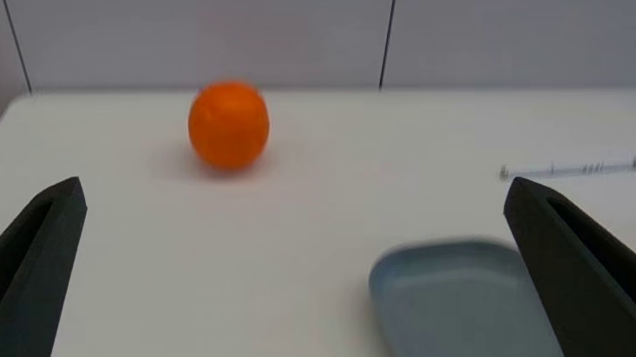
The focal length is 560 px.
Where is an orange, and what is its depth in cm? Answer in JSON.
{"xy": [227, 126], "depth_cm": 48.1}
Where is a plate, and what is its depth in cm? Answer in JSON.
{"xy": [465, 324], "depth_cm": 38.2}
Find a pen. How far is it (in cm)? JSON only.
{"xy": [570, 169], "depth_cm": 52.0}
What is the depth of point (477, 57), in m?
0.618
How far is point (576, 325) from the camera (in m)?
0.096
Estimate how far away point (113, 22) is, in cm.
58.2
